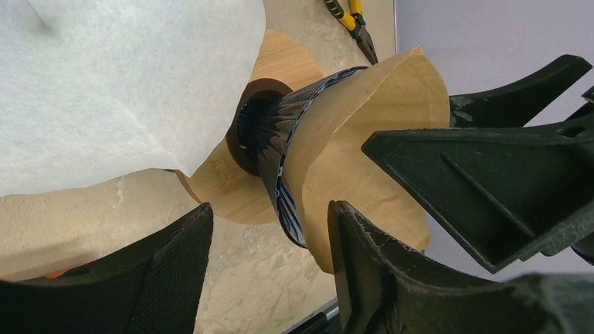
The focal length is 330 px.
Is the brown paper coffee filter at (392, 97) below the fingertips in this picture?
No.
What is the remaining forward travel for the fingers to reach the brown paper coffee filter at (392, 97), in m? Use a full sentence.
The approach depth from the fingertips to the brown paper coffee filter at (392, 97) is about 0.043 m.
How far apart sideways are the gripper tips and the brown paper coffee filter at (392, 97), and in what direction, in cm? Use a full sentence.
Centering the tool tip on the brown paper coffee filter at (392, 97) calls for a sideways translation of 5.5 cm to the right.
